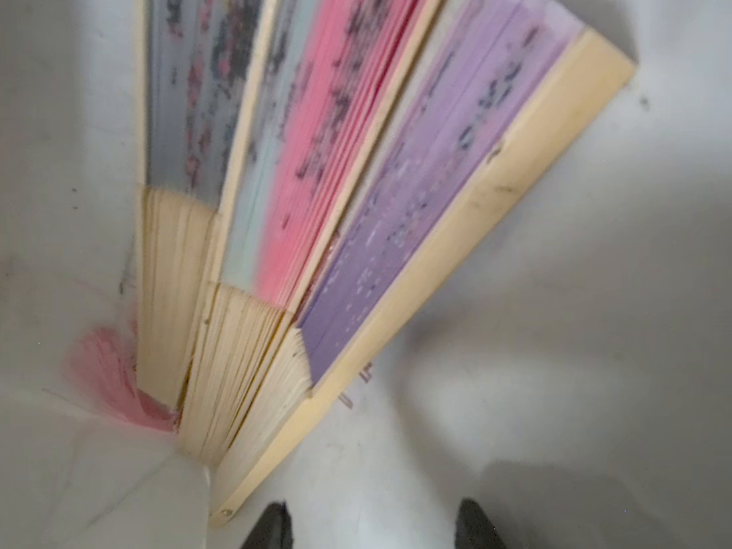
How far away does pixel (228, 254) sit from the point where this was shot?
13.2 cm
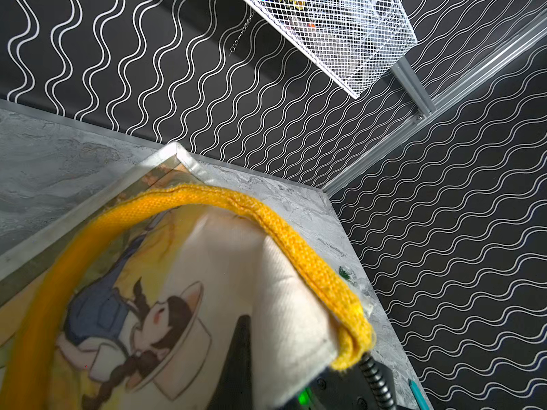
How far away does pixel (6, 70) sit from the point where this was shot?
28.6 cm
